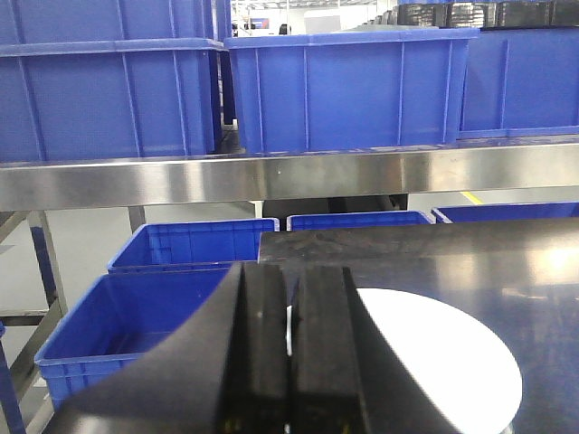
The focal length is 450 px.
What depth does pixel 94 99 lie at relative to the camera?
2.058 ft

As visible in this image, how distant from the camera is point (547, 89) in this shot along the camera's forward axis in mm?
740

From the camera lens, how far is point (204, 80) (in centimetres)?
64.4

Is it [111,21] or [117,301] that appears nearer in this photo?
[111,21]

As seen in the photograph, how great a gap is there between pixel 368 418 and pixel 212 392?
0.023 meters

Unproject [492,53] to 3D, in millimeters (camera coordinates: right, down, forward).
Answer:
(343, -235, 723)

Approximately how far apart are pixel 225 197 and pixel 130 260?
0.809 metres

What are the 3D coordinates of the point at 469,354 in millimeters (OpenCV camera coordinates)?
(141, 116, 333)

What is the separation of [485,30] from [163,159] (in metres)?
0.549

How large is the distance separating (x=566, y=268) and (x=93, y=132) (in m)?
0.622

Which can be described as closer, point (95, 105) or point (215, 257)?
point (95, 105)

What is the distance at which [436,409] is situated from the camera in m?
0.069

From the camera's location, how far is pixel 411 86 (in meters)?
0.638

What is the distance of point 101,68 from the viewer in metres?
0.612

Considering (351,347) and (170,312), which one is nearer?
(351,347)

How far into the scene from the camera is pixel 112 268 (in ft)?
3.894

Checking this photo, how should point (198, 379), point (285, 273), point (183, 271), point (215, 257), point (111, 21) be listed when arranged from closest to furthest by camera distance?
point (198, 379), point (285, 273), point (111, 21), point (183, 271), point (215, 257)

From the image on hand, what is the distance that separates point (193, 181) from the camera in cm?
60.9

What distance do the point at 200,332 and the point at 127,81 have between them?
23.66 inches

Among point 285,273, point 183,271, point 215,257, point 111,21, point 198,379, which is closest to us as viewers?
point 198,379

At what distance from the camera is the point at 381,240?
57.9 cm

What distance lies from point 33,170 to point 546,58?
0.798 metres

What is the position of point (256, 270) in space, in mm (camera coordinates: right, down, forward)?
(-6, 18, 109)
